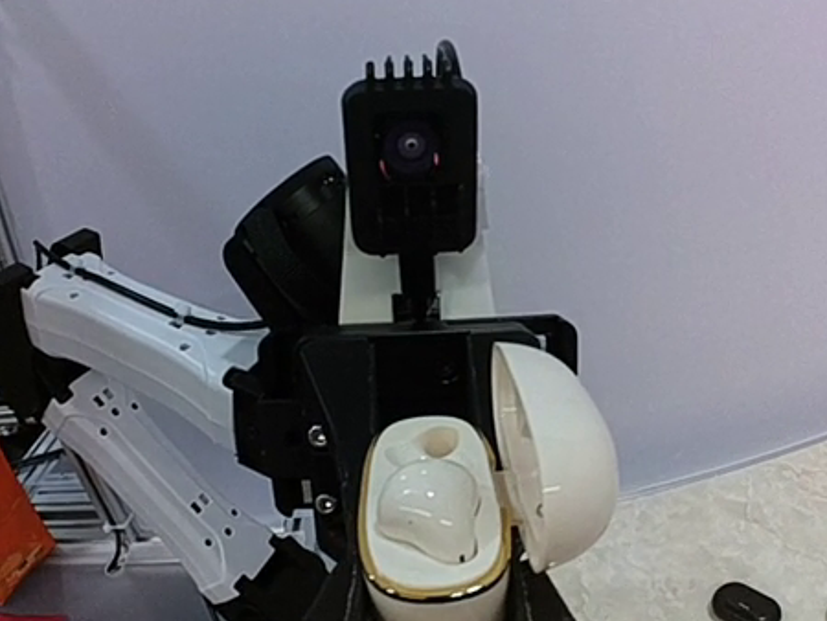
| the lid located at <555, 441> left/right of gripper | Right. |
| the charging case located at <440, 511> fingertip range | 0.020 metres. |
